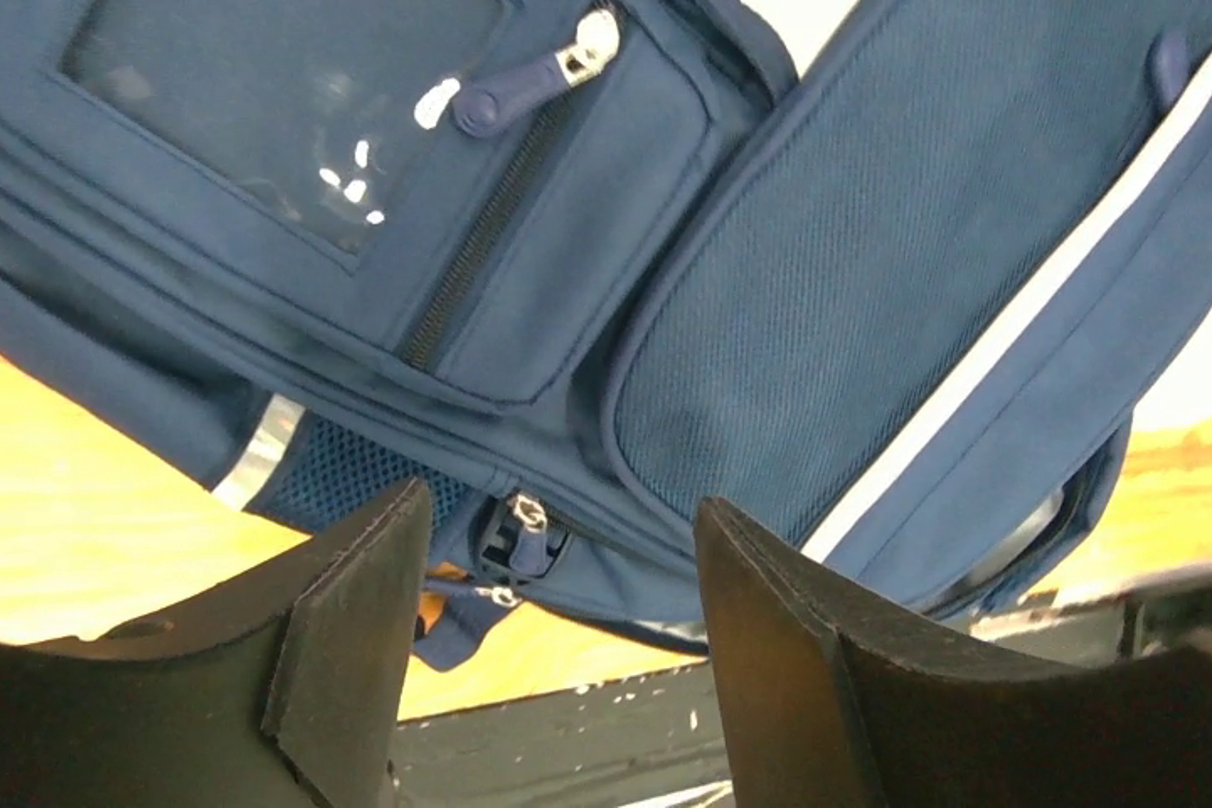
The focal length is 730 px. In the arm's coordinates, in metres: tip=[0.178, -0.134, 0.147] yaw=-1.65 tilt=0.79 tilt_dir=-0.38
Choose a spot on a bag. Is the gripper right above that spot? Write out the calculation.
Bag: at (780, 303)
Spot straight below the gripper: (496, 446)
Offset right in the image: about 0.079 m
Offset up in the image: about 0.042 m
Image right, in the arm's axes = (cos(yaw), sin(yaw)) = (cos(-1.65), sin(-1.65)) = (-0.079, -0.997)
Image up, in the arm's axes = (-sin(yaw), cos(yaw)) = (0.997, -0.079)
Move = offset right * image right + offset up * image up = 0.079 * (-0.079, -0.997) + 0.042 * (0.997, -0.079) = (0.036, -0.082) m
New position = tip + move = (0.178, -0.134) + (0.036, -0.082) = (0.214, -0.216) m
Length of the move = sqrt(0.036^2 + (-0.082)^2) = 0.090 m
Lined up (within 0.02 m)? 0.090 >= 0.02, so no
